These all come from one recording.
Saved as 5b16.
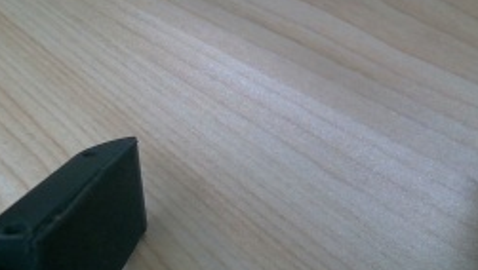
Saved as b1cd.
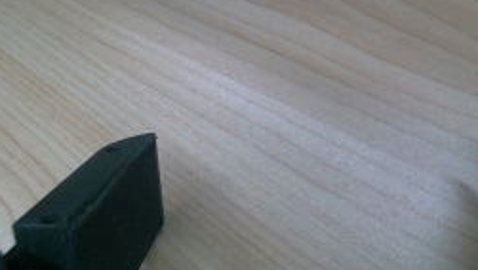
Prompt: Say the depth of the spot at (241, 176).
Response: From the viewpoint of this photo, the spot at (241, 176) is 8.9 centimeters away.

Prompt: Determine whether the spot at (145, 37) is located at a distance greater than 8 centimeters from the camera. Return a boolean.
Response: true

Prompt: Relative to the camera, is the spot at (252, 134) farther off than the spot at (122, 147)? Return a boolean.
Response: true

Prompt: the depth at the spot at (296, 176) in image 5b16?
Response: The distance between the lens and the spot at (296, 176) in image 5b16 is 8.5 centimeters.

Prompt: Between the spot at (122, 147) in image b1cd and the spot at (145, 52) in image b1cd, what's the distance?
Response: From the spot at (122, 147) in image b1cd to the spot at (145, 52) in image b1cd it is 4.6 centimeters.

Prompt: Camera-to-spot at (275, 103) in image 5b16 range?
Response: The distance between the lens and the spot at (275, 103) in image 5b16 is 9.4 centimeters.

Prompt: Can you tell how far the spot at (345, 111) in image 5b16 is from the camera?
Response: The z-distance from the camera to the spot at (345, 111) in image 5b16 is 9.1 centimeters.

